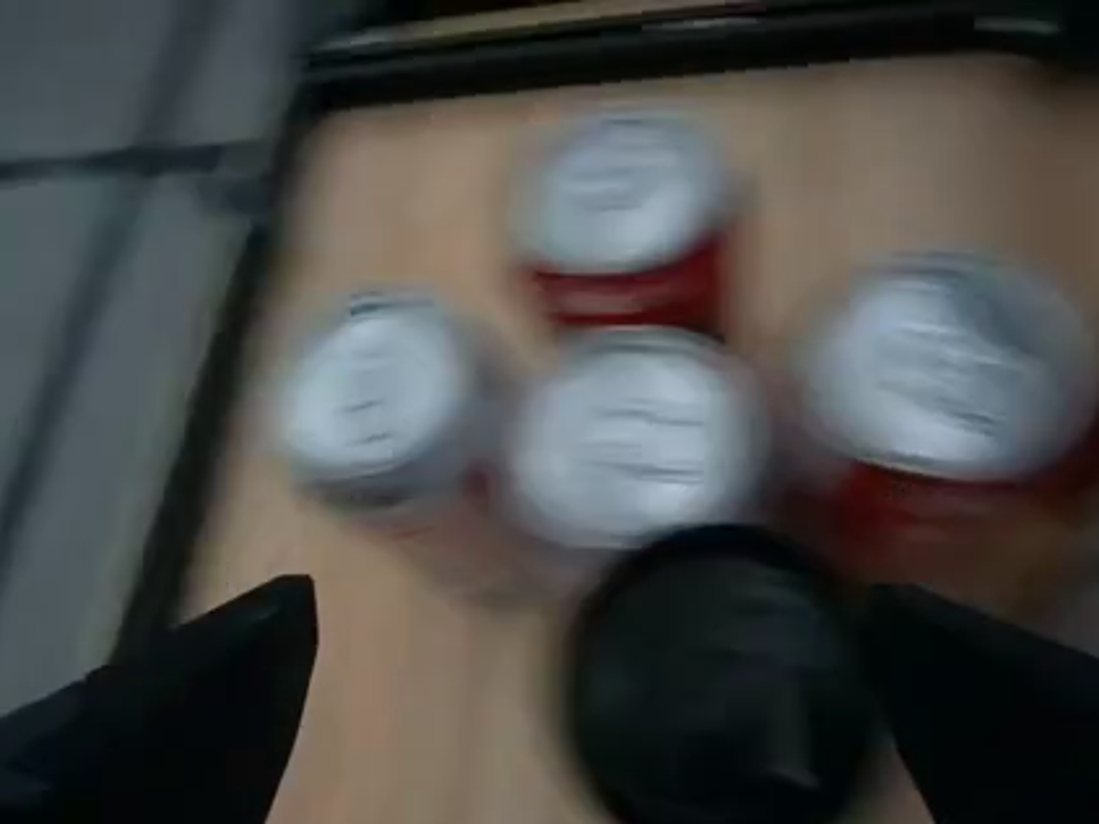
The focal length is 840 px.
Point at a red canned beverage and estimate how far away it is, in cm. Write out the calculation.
Pixel: (624, 193)
Opposite edges: (515, 214), (728, 226)
Span in the image = sqrt((728 - 515)^2 + (226 - 214)^2) = 213 px
Physical span ≈ 5.4 cm
Depth = focal length * physical span / span in the image = 840 * 5.4 / 213 = 21.3 cm
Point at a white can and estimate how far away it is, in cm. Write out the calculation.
Pixel: (635, 458)
Opposite edges: (510, 486), (752, 393)
Span in the image = sqrt((752 - 510)^2 + (486 - 393)^2) = 259 px
Physical span ≈ 5.8 cm
Depth = focal length * physical span / span in the image = 840 * 5.8 / 259 = 18.8 cm
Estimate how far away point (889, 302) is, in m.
0.181
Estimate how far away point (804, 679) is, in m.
0.127
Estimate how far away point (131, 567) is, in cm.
33.4
